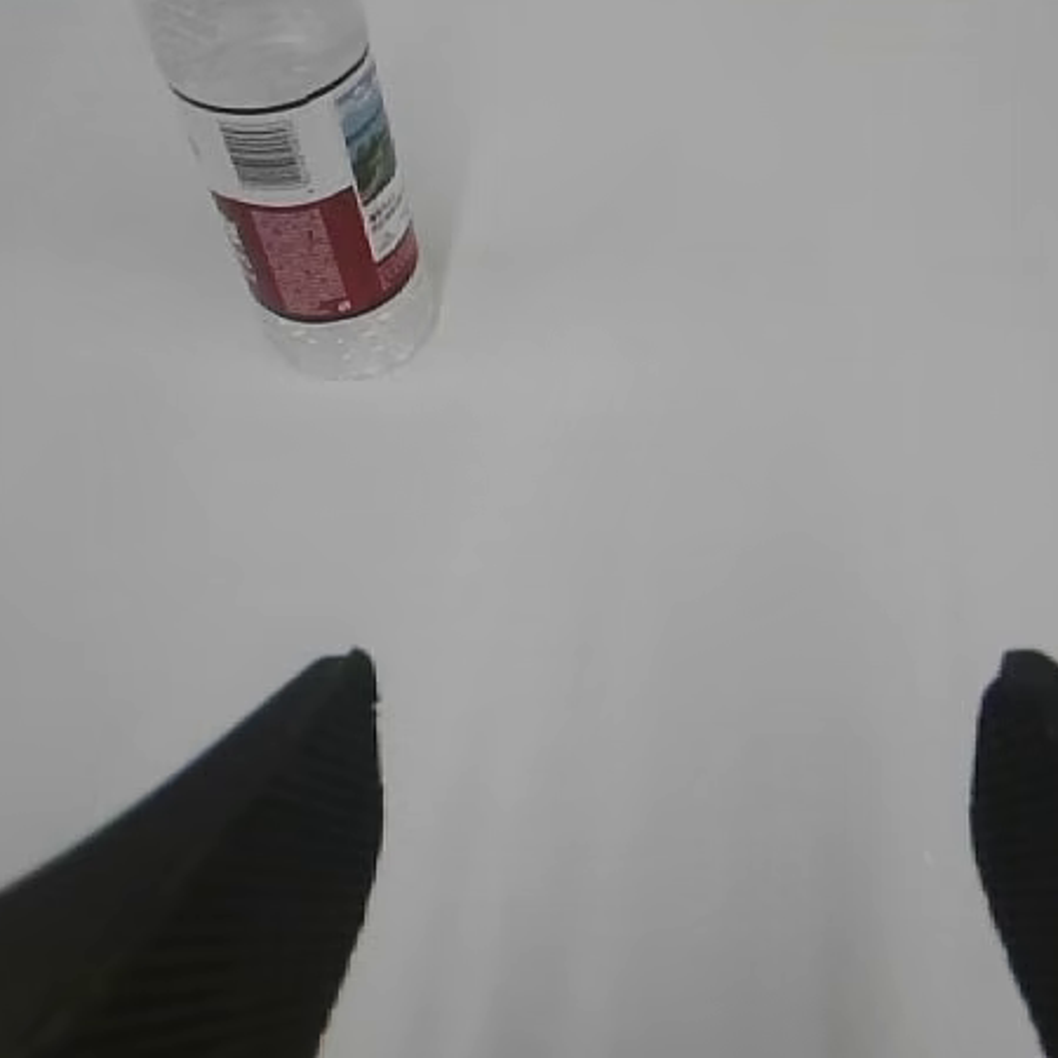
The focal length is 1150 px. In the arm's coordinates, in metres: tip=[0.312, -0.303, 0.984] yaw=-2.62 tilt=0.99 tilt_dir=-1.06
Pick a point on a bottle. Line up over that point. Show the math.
Bottle: at (292, 156)
Where the gripper would land: (642, 998)
Error right in the image: about -0.109 m
Error up in the image: about 0.228 m
Image right, in the arm's axes = (cos(yaw), sin(yaw)) = (cos(-2.62), sin(-2.62)) = (-0.867, -0.498)
Image up, in the arm's axes = (-sin(yaw), cos(yaw)) = (0.498, -0.867)
Move = error right * image right + error up * image up = -0.109 * (-0.867, -0.498) + 0.228 * (0.498, -0.867) = (0.208, -0.143) m
Goal = tip + move = (0.312, -0.303) + (0.208, -0.143) = (0.520, -0.446) m
Distance to move = sqrt(0.208^2 + (-0.143)^2) = 0.252 m
Lined up to begin with (within 0.02 m)? 0.252 >= 0.02, so no
